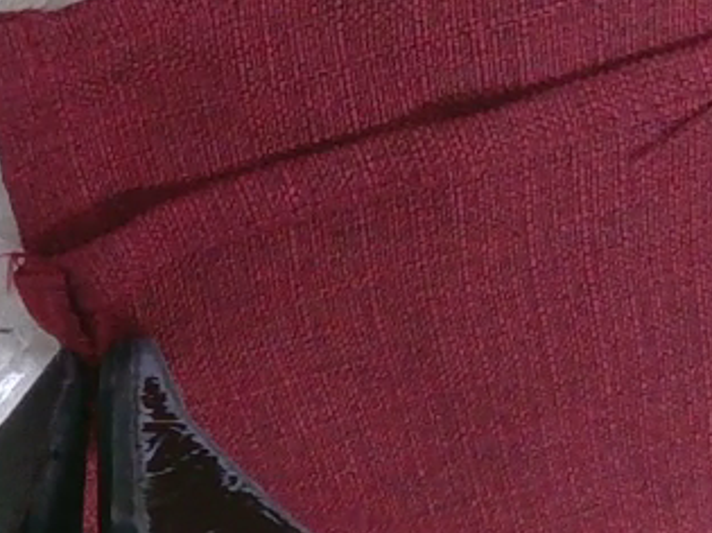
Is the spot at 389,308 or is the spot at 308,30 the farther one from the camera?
the spot at 389,308

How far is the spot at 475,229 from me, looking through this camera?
about 15.0 cm

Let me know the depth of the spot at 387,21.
about 13.2 cm

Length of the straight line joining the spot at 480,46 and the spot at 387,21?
about 1.4 cm

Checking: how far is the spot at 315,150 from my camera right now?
about 13.8 cm

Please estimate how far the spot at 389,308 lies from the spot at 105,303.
about 4.3 cm

